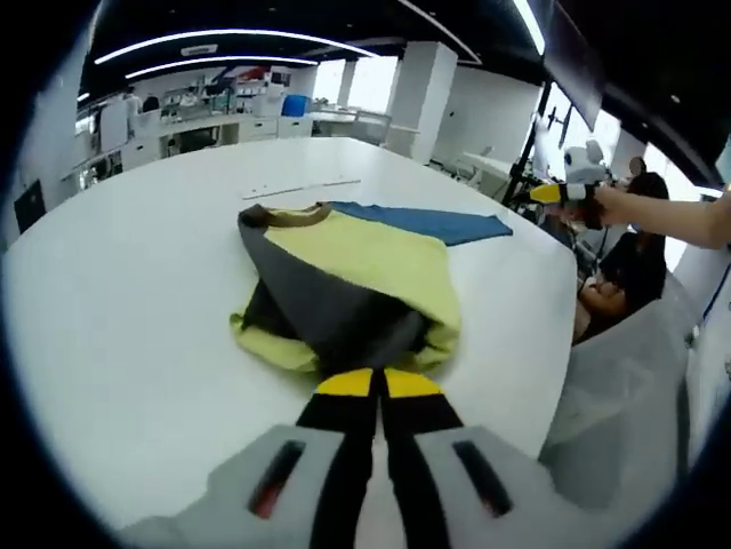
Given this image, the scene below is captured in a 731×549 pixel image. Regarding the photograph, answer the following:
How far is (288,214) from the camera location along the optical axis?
0.36 meters

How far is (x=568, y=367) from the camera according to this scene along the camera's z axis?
242 millimetres

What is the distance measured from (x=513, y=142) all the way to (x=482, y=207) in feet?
15.24

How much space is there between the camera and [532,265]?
435 mm

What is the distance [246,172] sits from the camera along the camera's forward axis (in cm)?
51.8

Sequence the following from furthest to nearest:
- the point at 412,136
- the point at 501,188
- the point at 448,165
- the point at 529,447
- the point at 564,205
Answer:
the point at 448,165
the point at 412,136
the point at 501,188
the point at 564,205
the point at 529,447

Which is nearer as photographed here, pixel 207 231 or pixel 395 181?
pixel 207 231

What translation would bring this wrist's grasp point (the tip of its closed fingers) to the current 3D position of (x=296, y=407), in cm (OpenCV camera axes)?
(-6.0, 5.8, 3.4)

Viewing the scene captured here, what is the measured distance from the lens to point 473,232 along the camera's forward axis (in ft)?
1.56

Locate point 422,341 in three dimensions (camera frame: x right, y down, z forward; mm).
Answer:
(39, 61, 195)

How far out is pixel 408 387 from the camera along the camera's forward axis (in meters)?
0.10

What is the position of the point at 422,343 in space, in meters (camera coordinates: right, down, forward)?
(0.039, 0.063, 0.195)

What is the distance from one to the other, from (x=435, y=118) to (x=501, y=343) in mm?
4908

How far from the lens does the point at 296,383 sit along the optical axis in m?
0.17

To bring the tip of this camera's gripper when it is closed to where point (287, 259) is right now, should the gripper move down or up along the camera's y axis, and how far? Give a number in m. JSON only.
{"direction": "up", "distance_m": 0.060}

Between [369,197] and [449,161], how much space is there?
5173 mm

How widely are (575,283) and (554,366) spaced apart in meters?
0.33

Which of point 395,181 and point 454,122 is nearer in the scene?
point 395,181

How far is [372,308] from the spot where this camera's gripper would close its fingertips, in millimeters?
62

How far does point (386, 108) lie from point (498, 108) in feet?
8.38

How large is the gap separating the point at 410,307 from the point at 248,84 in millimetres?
7188

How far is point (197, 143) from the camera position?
2.09 metres

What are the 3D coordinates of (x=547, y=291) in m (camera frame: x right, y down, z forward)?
(0.323, 0.042, 0.370)

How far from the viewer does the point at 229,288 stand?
0.766ft

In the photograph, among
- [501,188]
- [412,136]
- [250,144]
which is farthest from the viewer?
[412,136]

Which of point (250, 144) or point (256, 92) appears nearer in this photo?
point (250, 144)

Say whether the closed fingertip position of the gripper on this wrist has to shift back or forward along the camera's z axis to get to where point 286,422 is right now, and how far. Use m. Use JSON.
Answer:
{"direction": "forward", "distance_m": 0.022}
